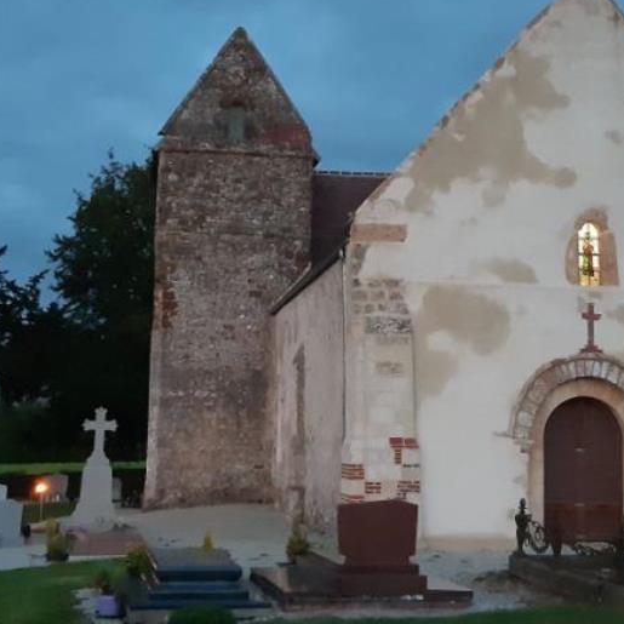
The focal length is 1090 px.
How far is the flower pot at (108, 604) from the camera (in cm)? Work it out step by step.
Opposite edges: (94, 607), (121, 607)
True span ~ 26.0 cm
Span in the image = 121 - 94 = 27 px
Distance from the camera = focal length * true span / span in the image = 1090 * 26.0 / 27 = 1049.6 cm
